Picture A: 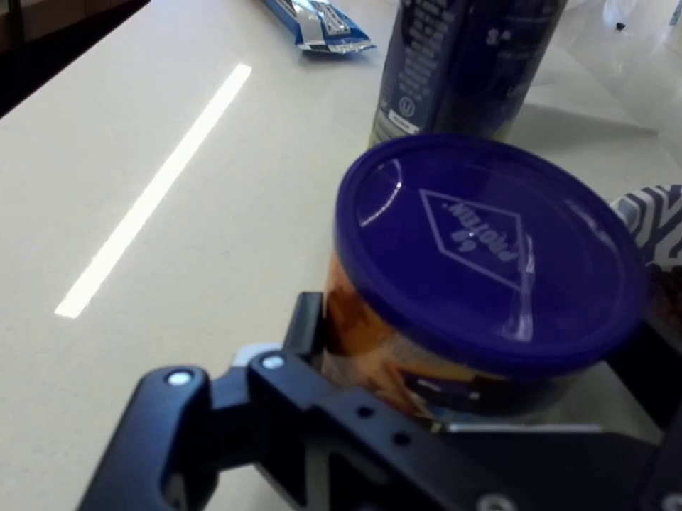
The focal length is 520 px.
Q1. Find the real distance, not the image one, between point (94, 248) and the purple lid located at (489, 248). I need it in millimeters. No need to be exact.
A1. 146 millimeters

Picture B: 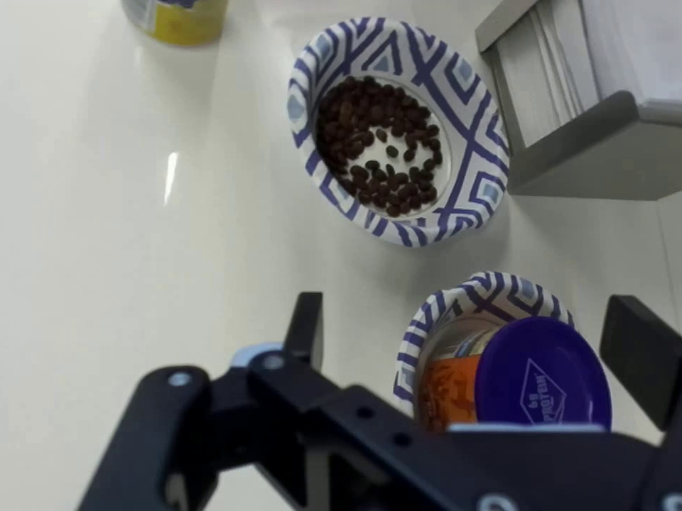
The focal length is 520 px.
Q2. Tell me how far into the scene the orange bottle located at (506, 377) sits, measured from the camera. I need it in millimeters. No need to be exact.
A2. 238 millimeters

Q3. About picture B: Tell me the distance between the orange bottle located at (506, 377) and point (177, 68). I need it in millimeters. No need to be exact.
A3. 244 millimeters

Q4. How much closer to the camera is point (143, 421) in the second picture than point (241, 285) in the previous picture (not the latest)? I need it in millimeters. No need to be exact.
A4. 100 millimeters

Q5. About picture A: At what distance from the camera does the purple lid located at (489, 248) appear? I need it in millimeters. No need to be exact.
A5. 129 millimeters

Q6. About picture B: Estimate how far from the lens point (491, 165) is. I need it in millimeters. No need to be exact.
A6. 337 millimeters

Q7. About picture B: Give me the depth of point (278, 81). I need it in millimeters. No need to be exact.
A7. 326 millimeters

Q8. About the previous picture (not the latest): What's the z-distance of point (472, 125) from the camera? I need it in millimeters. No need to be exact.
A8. 193 millimeters

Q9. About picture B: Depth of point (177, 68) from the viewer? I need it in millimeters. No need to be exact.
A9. 302 millimeters

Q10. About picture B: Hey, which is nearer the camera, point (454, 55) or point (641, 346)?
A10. point (641, 346)

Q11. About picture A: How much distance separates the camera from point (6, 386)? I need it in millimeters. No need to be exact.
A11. 158 millimeters

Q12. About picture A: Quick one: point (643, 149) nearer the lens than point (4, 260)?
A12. no

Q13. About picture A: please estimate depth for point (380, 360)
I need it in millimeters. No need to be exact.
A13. 124 millimeters

